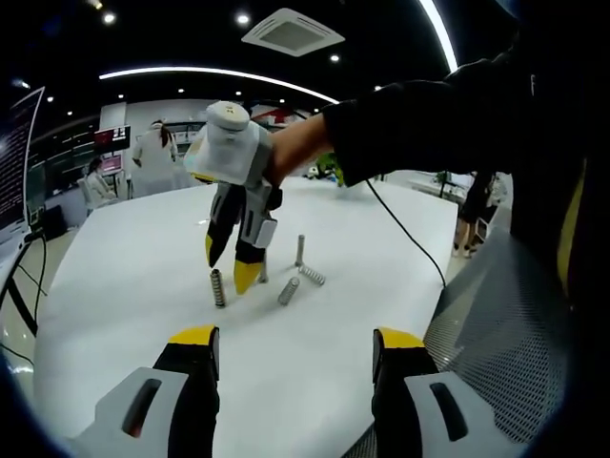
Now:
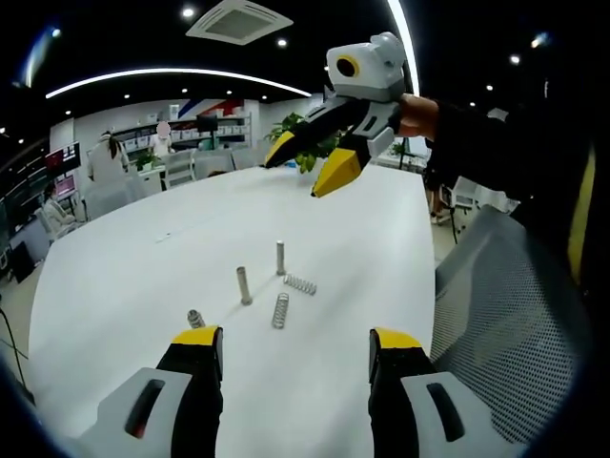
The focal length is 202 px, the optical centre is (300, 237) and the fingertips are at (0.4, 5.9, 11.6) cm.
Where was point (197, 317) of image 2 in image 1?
[219, 275]
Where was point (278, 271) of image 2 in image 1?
[297, 262]
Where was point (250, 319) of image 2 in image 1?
[262, 293]
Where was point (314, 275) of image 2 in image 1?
[327, 270]
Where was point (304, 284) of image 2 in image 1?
[315, 275]
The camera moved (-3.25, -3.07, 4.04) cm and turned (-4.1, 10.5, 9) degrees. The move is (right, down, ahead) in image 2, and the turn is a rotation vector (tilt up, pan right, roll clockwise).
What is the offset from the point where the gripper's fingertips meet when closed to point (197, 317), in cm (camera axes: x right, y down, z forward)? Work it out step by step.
In image 1: (219, 275)
Lens distortion: too large to triangulate
Depth: about 17.1 cm
Right of the camera: about -10.2 cm
Down from the camera: about 7.9 cm
From the fingertips = (right, down, depth) - fingertips = (-10.2, 7.9, 17.1) - (0.4, 5.9, 11.6) = (-10.6, 2.0, 5.5) cm
Would the fingertips close on that exact spot? no
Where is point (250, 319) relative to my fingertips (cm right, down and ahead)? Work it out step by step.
In image 1: (262, 293)
Lens distortion: too large to triangulate
Depth: about 23.9 cm
Right of the camera: about -6.5 cm
Down from the camera: about 10.5 cm
From the fingertips = (right, down, depth) - fingertips = (-6.5, 10.5, 23.9) - (0.4, 5.9, 11.6) = (-6.9, 4.6, 12.3) cm
Would the fingertips close on that exact spot? no
